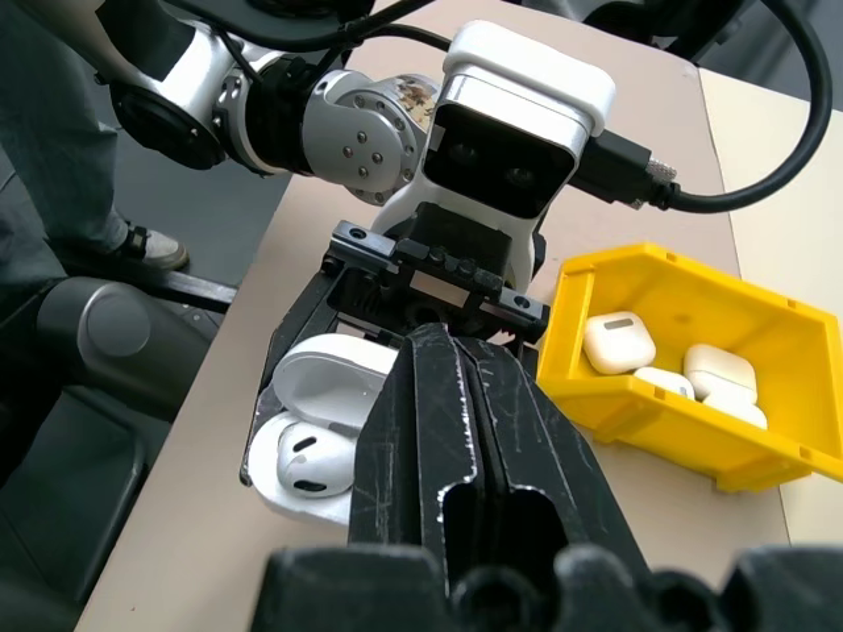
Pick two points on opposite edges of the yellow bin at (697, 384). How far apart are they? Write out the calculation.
Real size ≈ 12.8 cm
Opposite edges: (669, 458), (739, 280)
Apparent size = √((739 - 669)² + (458 - 280)²) = 191 px
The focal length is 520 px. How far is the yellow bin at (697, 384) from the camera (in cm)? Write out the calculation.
Depth = focal length × real size / apparent size = 520 × 12.8 / 191 = 34.8 cm
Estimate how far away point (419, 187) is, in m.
0.167
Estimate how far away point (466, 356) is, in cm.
8.0
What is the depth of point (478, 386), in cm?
7.3
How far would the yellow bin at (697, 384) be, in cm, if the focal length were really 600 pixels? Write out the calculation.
Depth = focal length × real size / apparent size = 600 × 12.8 / 191 = 40.2 cm
